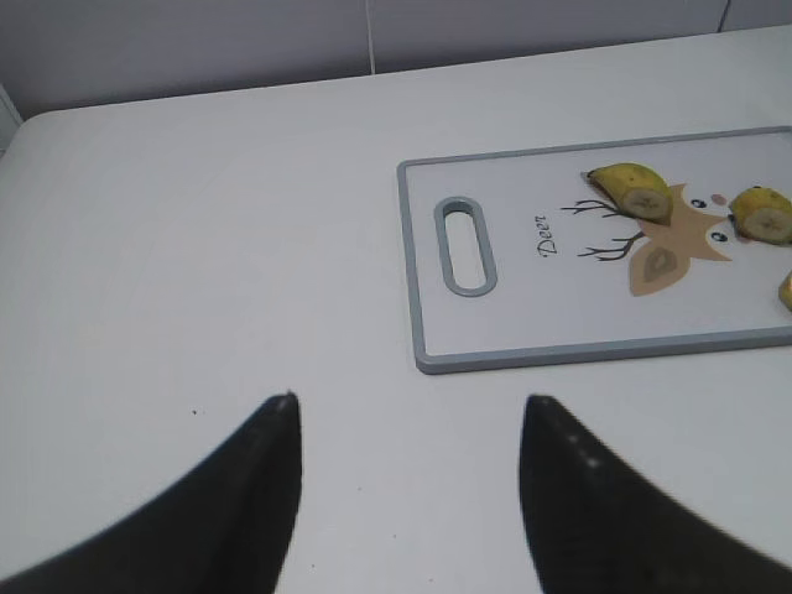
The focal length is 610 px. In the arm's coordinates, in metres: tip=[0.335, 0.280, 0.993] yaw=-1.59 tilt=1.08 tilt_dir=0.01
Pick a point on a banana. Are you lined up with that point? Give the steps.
Banana: at (762, 210)
Going straight down, the gripper lands: below the picture
Gap right in the picture ≈ 0.253 m
Gap up in the picture ≈ 0.282 m
Picture right, in the arm's axes = (cos(yaw), sin(yaw)) = (cos(-1.59), sin(-1.59)) = (-0.019, -1.000)
Picture up, in the arm's axes = (-sin(yaw), cos(yaw)) = (1.000, -0.019)
Move = gap right × picture right + gap up × picture up = 0.253 × (-0.019, -1.000) + 0.282 × (1.000, -0.019) = (0.277, -0.258) m
New position = tip + move = (0.335, 0.280) + (0.277, -0.258) = (0.612, 0.022) m
Length of the move = √(0.277² + (-0.258)²) = 0.379 m
Lined up (within 0.02 m)? 0.379 ≥ 0.02, so no
